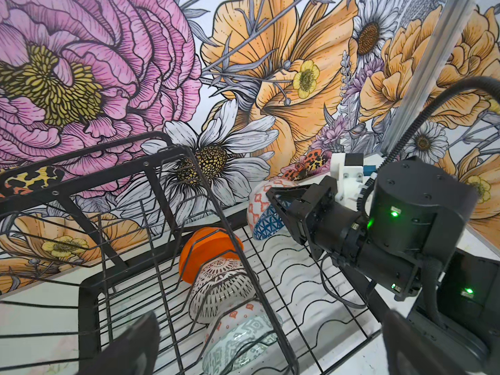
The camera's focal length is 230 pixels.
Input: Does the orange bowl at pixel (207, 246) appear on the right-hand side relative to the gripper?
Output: No.
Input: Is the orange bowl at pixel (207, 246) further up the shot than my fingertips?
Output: Yes.
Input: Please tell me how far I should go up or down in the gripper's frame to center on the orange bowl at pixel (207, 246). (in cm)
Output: Move 14.2 centimeters down.
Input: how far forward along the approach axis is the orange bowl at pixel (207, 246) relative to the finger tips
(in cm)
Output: 23.1 centimeters in the pointing direction.
